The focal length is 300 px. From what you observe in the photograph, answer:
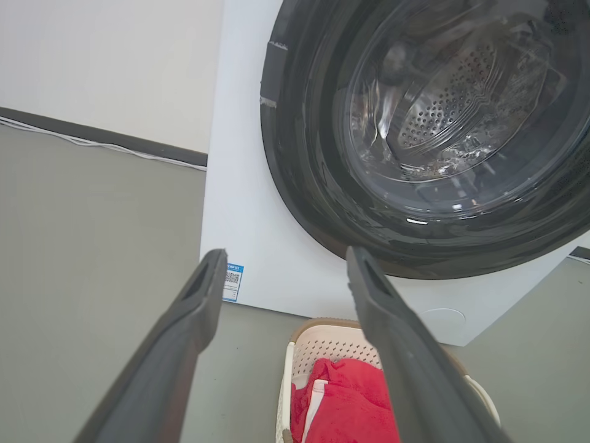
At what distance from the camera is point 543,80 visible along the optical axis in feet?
1.16

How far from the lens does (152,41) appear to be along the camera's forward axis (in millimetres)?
872

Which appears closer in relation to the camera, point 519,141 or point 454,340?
point 519,141

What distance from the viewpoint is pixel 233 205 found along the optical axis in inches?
17.87

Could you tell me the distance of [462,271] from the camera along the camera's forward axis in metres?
0.46

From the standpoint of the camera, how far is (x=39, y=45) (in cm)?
88.7

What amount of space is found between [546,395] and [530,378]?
4.1 cm

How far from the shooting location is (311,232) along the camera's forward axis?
0.45m

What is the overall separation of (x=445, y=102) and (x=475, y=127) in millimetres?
58

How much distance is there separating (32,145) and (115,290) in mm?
684

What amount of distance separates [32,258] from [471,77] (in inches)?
33.07

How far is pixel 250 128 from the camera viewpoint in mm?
379

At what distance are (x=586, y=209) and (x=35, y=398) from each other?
812mm

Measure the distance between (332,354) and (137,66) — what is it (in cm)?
99.7

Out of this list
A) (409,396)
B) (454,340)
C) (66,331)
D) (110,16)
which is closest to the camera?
(409,396)

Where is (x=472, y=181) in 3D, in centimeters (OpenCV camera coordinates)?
(25.3, -5.6, 42.7)

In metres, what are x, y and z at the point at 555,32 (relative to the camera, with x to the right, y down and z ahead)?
(0.286, -0.207, 0.312)

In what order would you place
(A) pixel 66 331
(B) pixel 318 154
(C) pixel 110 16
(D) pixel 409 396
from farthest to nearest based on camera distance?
1. (C) pixel 110 16
2. (A) pixel 66 331
3. (B) pixel 318 154
4. (D) pixel 409 396

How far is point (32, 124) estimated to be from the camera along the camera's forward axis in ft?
3.42

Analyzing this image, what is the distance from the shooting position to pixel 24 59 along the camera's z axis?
0.92 meters

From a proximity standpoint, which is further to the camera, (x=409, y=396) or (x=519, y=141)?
(x=519, y=141)

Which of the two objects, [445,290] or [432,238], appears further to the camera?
[445,290]

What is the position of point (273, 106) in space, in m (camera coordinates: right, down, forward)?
(-0.024, -0.132, 0.341)
